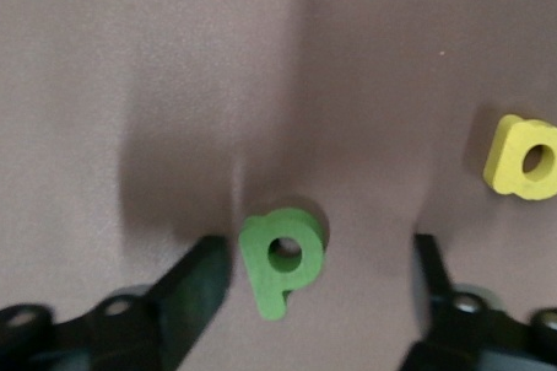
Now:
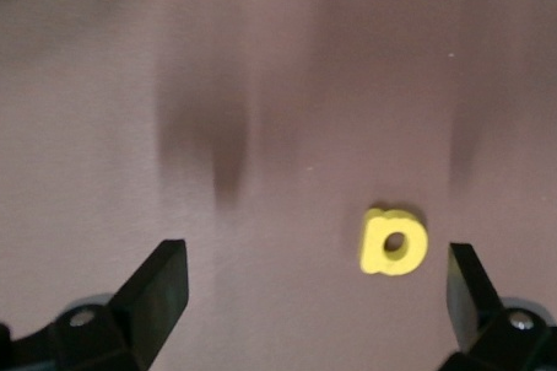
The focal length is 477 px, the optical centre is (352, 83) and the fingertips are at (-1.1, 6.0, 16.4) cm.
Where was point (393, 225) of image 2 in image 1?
[537, 134]
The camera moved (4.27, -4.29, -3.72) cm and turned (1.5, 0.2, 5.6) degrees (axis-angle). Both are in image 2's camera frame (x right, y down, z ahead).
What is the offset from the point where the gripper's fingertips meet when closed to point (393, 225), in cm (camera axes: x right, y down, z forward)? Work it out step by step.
Match in image 1: (537, 134)
Lens distortion: small
Corrected for the turn = (537, 134) rotated by (-1.5, -0.2, -5.6) degrees = (540, 128)
Parallax in x = 540 - 393 = 147 px
Pixels from centre = 540 - 352 = 188 px
Depth = (focal length * move right - pixels from centre * move ahead) / parallax = (477 * 4.27 - 188 * (-3.72)) / 147 = (2036.79 - (-699.36)) / 147 = 2736.15 / 147 = 18.6 cm
Right of the camera = (x - centre x) * depth / focal length = (393 - 352) * 18.6 / 477 = 1.6 cm
Down from the camera = (y - centre y) * depth / focal length = (225 - 83) * 18.6 / 477 = 5.5 cm
From the fingertips = (right, down, depth) - fingertips = (1.6, 5.5, 18.6) - (-1.1, 6.0, 16.4) = (2.7, -0.5, 2.2) cm
Is that point where the fingertips would close? no
